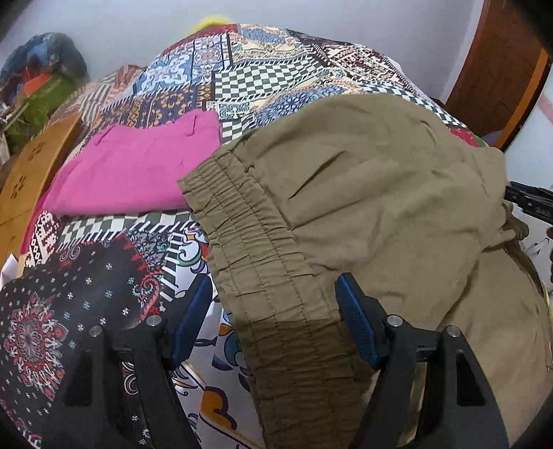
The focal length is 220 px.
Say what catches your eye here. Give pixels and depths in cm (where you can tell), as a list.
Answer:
- patchwork bedspread (274,74): 34.5 cm
- khaki pants (363,191)
- pink folded garment (138,170): 19.9 cm

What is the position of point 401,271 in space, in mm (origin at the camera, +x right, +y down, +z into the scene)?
(81, 31, 123)

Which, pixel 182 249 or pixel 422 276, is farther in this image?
pixel 182 249

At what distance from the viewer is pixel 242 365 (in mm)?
102

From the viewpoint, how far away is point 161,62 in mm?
357

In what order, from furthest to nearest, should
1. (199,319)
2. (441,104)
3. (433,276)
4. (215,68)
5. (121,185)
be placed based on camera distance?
(441,104) > (215,68) > (121,185) > (433,276) > (199,319)

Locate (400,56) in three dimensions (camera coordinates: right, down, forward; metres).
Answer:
(0.987, -1.327, 1.128)

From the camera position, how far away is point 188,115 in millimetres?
265

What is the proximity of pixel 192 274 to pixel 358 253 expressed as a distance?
0.116 meters

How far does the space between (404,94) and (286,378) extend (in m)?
0.404

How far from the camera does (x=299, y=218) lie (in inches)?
5.47

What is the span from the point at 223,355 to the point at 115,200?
0.182m

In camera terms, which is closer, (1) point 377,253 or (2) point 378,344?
(2) point 378,344

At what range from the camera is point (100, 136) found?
8.88 inches

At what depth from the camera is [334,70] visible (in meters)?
0.280

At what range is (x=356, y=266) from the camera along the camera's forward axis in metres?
0.122

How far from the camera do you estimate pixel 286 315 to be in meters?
0.103

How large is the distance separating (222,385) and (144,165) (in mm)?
222
